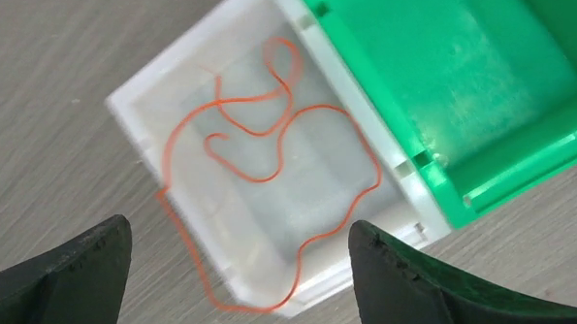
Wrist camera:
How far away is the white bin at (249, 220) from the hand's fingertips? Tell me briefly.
roughly 162 mm
